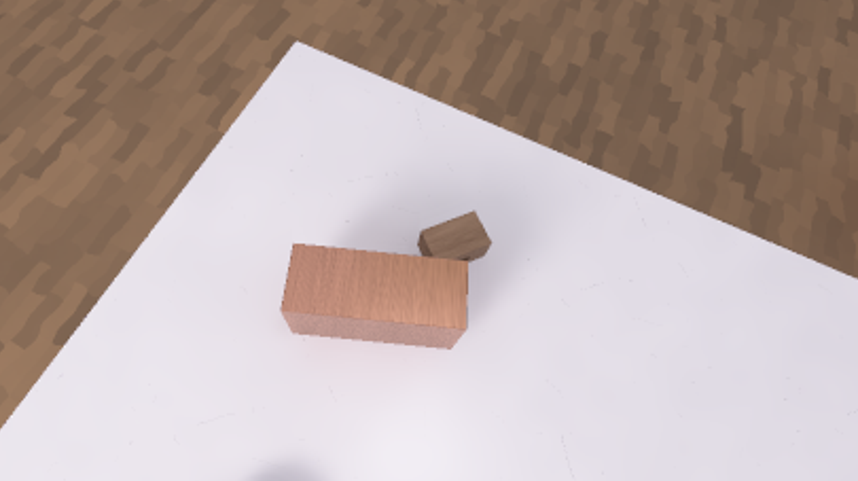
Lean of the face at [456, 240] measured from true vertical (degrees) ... 90
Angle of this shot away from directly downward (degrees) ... 23
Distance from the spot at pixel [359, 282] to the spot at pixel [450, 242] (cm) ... 13.2
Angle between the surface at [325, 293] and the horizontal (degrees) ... 0
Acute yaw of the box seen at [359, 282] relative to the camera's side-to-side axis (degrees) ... 4
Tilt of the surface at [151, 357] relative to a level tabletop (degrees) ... 0
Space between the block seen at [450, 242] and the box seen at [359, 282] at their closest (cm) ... 1.3
